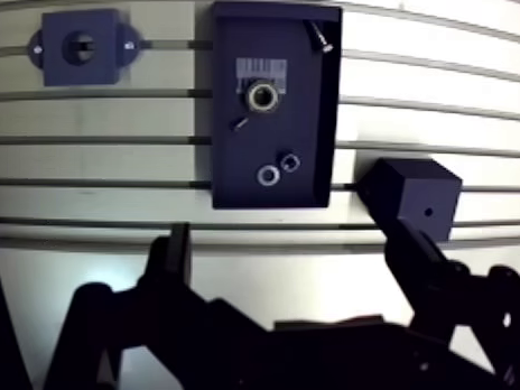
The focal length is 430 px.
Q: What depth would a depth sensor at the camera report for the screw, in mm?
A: 399 mm
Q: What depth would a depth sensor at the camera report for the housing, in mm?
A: 413 mm
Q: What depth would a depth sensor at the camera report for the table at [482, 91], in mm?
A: 437 mm
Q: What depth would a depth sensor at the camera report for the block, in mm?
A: 405 mm
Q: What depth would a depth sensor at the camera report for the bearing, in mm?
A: 428 mm
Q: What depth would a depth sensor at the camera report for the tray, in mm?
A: 463 mm
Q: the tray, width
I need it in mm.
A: 126 mm
